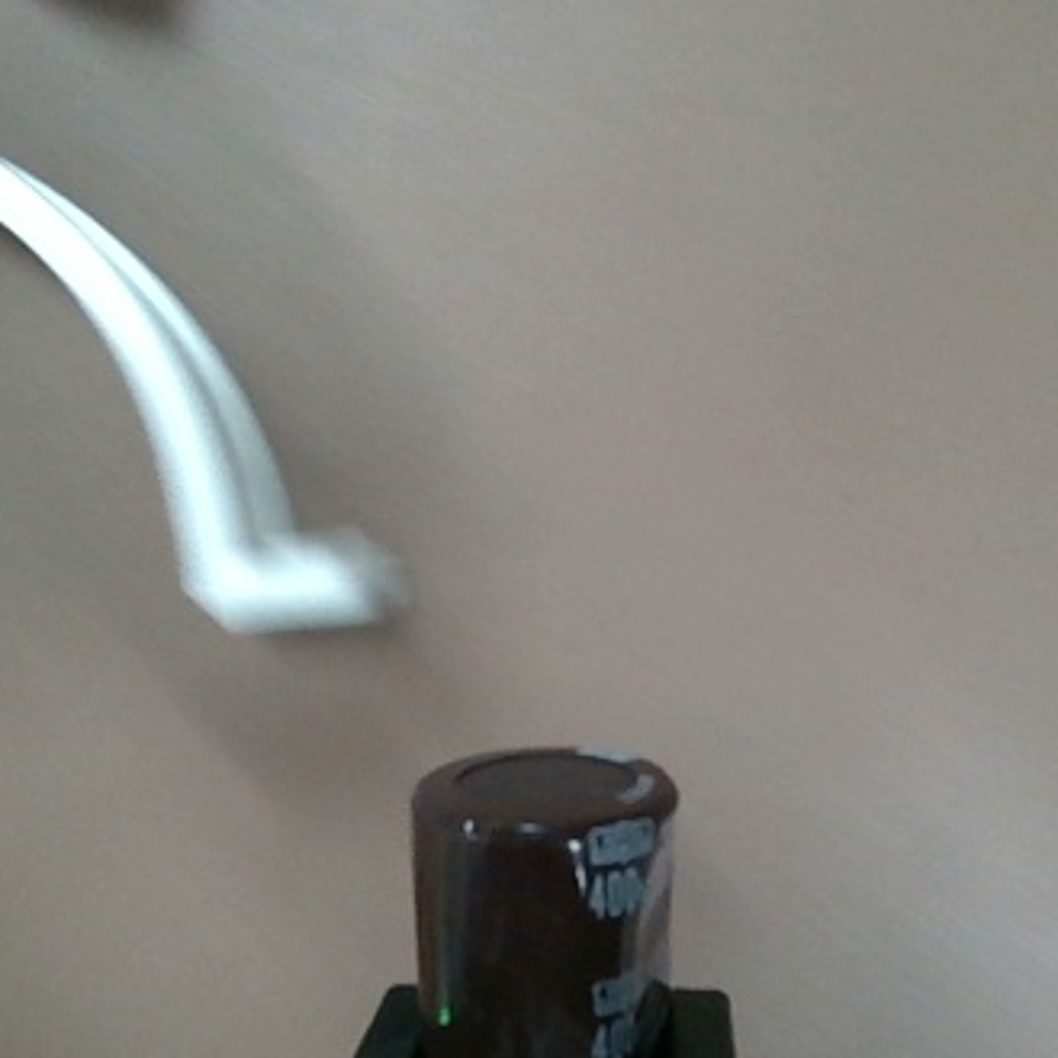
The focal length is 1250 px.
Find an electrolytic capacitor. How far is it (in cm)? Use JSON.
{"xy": [545, 979], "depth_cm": 12.6}
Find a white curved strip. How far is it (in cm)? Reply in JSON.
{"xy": [78, 236], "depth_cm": 19.1}
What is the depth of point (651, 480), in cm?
22.5
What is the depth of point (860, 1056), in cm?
24.6
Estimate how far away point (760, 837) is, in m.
0.237
